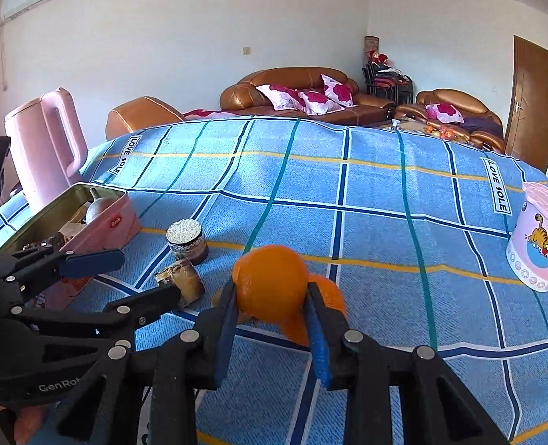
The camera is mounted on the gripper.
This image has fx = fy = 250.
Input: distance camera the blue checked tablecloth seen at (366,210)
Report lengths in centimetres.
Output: 25.4
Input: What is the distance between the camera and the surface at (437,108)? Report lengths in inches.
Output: 93.6
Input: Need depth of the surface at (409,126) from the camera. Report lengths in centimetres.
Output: 168.4
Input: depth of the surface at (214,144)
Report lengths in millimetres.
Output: 362
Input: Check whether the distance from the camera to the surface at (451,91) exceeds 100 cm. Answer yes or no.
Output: yes
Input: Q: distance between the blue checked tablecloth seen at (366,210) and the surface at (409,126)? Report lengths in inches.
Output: 75.4
